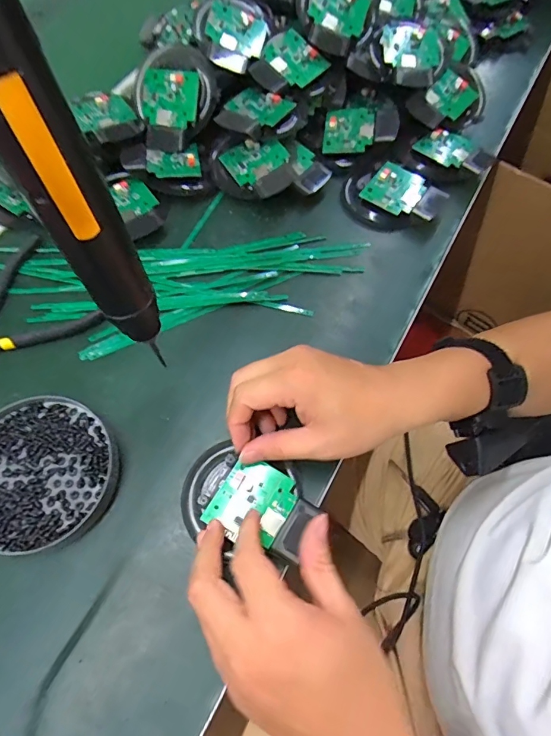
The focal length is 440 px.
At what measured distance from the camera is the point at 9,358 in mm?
383

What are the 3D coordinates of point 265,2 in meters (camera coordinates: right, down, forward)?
(-0.012, -0.427, 0.518)

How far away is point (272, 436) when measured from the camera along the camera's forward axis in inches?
12.71

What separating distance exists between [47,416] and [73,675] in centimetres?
18.1

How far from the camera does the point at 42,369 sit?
14.98 inches

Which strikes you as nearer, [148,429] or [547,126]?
[148,429]

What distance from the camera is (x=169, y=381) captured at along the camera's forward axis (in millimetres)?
379

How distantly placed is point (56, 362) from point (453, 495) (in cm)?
42.3

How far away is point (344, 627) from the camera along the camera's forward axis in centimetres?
24.5

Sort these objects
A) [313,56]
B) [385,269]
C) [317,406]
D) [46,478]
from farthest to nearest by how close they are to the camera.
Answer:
[313,56], [385,269], [46,478], [317,406]

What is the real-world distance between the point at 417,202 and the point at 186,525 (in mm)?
370

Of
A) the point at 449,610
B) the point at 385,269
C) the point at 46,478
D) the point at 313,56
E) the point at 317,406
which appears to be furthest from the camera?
the point at 313,56

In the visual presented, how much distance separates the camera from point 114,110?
0.471 m

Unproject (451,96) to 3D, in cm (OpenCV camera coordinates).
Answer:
(19.2, -29.6, 48.3)

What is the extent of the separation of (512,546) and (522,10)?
67.7 centimetres

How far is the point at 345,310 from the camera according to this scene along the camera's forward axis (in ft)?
1.369

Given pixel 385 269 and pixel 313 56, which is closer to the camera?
pixel 385 269

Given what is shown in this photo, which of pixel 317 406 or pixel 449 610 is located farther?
pixel 449 610

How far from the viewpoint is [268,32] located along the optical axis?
0.485 metres

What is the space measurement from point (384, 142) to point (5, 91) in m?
0.408

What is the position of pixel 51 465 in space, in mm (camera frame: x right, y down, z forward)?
(-170, 74, 336)

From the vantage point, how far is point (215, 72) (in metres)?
0.456

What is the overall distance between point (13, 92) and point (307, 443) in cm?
24.1
